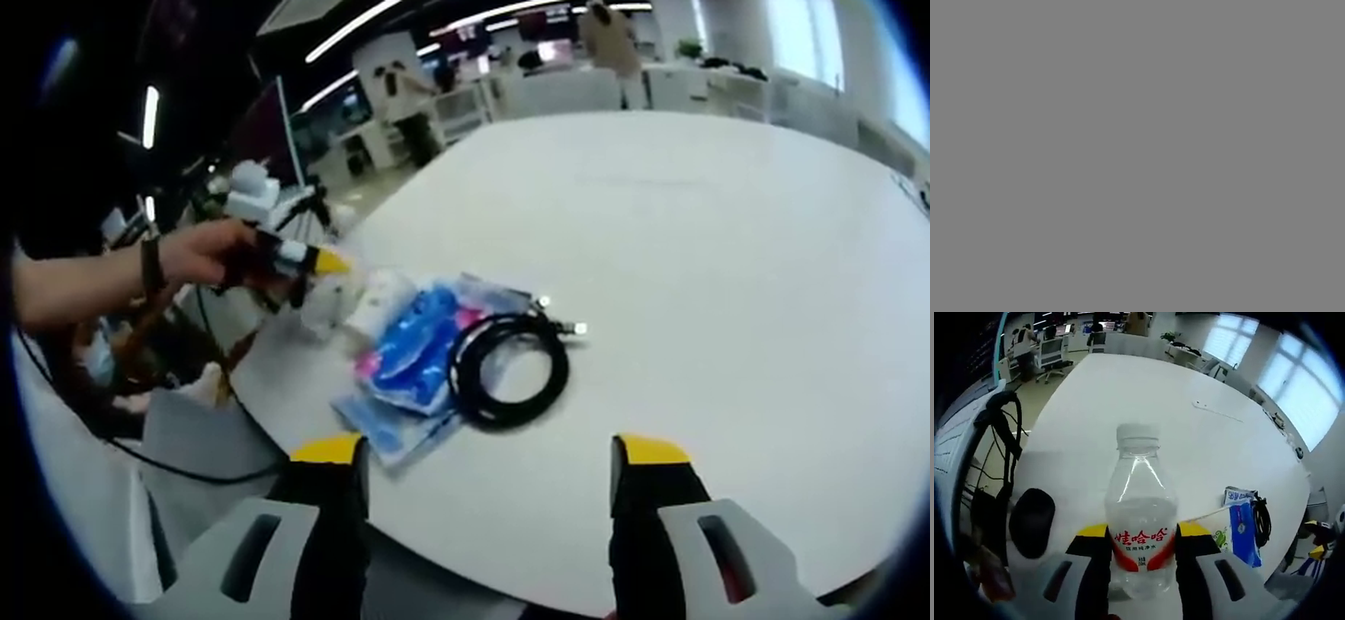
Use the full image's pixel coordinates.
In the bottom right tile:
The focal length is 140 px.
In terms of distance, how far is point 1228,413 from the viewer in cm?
46.4

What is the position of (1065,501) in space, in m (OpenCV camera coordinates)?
(-0.110, 0.052, 0.165)

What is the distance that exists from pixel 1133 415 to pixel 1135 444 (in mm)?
219

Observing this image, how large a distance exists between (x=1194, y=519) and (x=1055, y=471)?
21.1 cm

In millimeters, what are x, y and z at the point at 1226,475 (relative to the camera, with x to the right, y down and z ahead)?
(181, 23, 259)

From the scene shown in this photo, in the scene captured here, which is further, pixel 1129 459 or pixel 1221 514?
pixel 1221 514

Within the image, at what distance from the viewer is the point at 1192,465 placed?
250mm

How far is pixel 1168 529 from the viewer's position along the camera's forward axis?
0.084 meters

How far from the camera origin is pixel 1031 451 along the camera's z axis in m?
0.189

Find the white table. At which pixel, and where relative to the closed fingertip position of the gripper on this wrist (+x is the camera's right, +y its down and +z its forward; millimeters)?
(1191, 440), offset (111, -107, 167)

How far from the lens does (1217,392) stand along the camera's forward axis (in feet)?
1.908

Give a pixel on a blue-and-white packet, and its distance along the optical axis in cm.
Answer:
(1241, 527), 16.8 cm

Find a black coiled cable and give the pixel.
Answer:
(1262, 521)

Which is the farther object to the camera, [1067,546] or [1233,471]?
[1233,471]

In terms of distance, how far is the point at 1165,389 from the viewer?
0.418 metres

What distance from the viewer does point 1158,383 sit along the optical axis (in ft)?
1.433

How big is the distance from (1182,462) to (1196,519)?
5.03 inches

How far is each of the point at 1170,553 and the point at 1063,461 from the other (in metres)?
0.202

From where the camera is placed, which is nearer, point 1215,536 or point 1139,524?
point 1139,524

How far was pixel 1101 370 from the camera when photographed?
434mm
